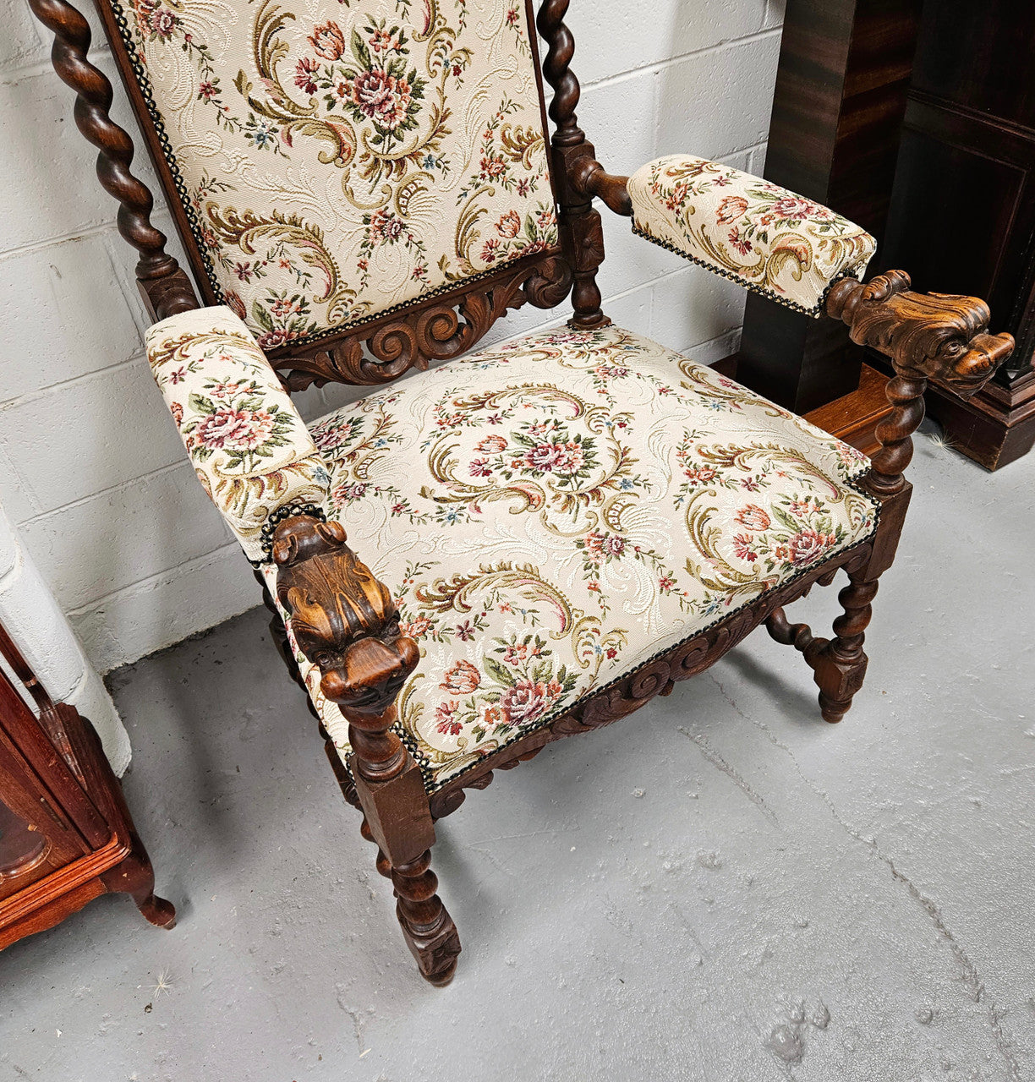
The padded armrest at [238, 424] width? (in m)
roughly 0.12 m
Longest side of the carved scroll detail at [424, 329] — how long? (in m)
roughly 0.42 m
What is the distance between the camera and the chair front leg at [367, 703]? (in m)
roughly 1.33 m
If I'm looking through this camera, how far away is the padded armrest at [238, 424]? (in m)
roughly 1.45 m
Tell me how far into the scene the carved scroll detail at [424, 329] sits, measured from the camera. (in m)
roughly 1.86 m
